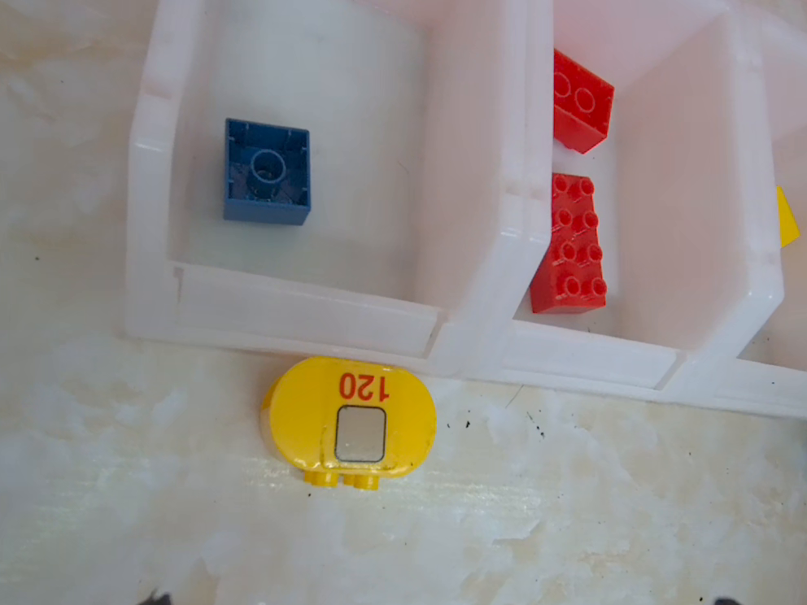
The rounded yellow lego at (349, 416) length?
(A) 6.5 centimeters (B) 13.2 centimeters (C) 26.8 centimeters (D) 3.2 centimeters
A
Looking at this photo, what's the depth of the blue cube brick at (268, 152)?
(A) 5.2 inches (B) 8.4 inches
B
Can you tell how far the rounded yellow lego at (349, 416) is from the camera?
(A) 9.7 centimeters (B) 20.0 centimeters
B
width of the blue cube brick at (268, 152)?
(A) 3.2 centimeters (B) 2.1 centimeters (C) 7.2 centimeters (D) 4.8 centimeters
A
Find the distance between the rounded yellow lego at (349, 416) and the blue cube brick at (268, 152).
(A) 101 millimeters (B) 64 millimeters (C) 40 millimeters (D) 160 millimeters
A
